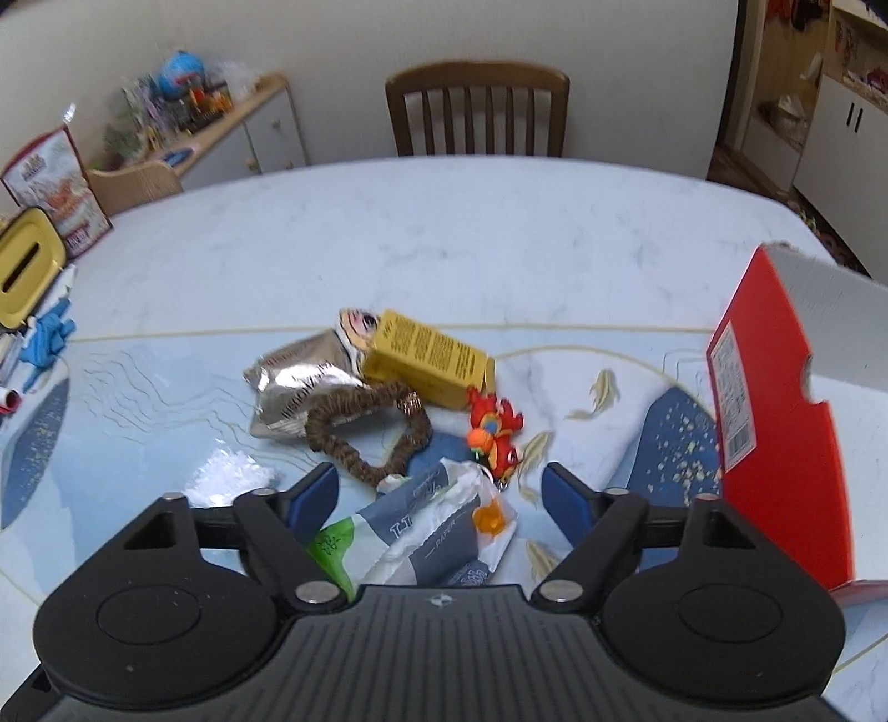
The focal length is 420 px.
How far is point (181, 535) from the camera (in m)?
0.067
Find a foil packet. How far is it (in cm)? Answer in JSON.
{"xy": [300, 372], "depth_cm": 24.5}
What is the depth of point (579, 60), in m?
0.836
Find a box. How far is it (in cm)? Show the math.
Position in the image: (411, 352)
Edge pixels: (373, 341), (493, 388)
Apparent span = sqrt((493 - 373)**2 + (388 - 341)**2) = 129 px
Real span ~ 7.8 cm
Depth = focal length * real span / apparent span = 420 * 7.8 / 129 = 25.4 cm
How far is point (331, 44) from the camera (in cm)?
82.2
